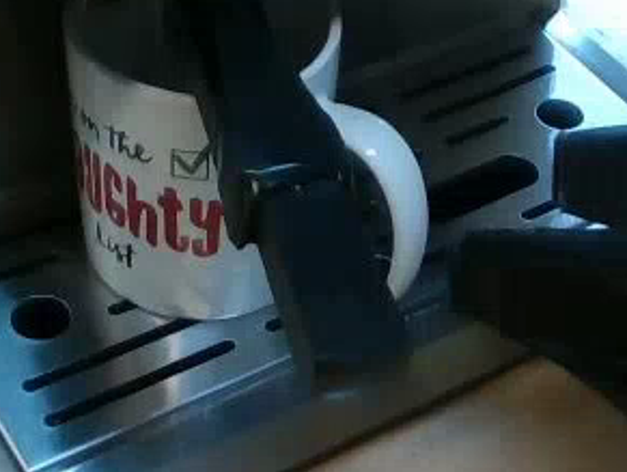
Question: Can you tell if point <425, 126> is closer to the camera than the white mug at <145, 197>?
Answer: no

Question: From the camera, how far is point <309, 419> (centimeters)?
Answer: 41.9 centimeters

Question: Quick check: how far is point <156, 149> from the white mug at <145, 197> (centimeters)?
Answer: 2.0 centimeters

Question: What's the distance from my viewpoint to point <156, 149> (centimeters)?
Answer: 37.4 centimeters

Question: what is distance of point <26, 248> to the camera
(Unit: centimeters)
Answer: 44.4 centimeters

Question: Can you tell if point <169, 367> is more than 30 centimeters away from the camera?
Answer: yes

